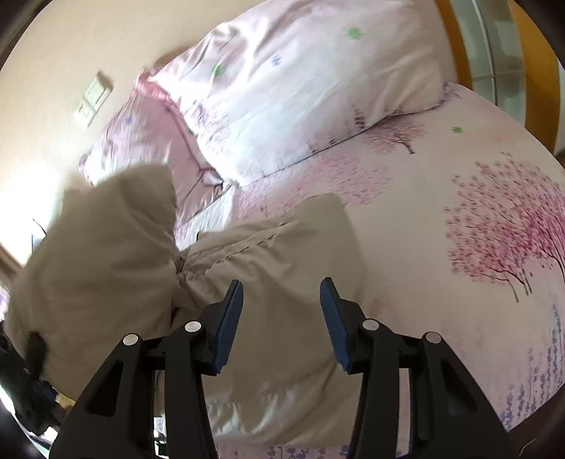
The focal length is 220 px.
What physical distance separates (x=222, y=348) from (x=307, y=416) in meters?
0.157

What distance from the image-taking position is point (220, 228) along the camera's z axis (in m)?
0.429

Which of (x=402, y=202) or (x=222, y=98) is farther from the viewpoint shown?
(x=222, y=98)

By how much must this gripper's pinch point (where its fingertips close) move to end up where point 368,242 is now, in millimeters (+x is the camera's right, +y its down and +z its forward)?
(100, -23, 108)

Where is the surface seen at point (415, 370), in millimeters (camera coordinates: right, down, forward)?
(52, 54, 59)

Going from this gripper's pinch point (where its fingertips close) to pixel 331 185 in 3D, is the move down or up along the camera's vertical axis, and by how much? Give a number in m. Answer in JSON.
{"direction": "up", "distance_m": 0.105}

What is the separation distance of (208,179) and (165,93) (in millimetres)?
248

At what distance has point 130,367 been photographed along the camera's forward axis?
0.051 meters

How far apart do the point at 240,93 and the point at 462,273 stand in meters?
0.416

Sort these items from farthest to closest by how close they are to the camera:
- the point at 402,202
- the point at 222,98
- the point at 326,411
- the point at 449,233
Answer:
the point at 222,98 > the point at 402,202 > the point at 449,233 > the point at 326,411

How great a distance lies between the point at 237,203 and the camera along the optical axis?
448 mm

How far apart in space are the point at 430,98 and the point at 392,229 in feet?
0.936

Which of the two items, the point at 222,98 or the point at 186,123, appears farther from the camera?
the point at 186,123

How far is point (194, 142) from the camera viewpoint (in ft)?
1.532

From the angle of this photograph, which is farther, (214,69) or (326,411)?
(214,69)

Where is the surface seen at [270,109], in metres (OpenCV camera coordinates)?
(-0.016, -0.206, 0.332)

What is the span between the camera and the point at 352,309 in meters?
0.090

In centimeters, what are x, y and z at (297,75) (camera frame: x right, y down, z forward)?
(2.8, -24.3, 27.8)

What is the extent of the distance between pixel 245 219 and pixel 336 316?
0.327 metres

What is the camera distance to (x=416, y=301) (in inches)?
6.65

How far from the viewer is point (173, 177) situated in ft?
1.568

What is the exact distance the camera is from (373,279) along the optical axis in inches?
8.17

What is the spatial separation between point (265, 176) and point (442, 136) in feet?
1.154

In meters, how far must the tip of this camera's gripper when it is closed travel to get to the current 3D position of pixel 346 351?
0.065

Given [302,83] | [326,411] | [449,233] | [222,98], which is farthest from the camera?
[222,98]

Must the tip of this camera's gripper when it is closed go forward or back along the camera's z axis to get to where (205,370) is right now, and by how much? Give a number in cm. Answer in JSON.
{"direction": "back", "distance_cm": 6.6}

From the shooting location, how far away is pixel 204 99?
1.163 feet
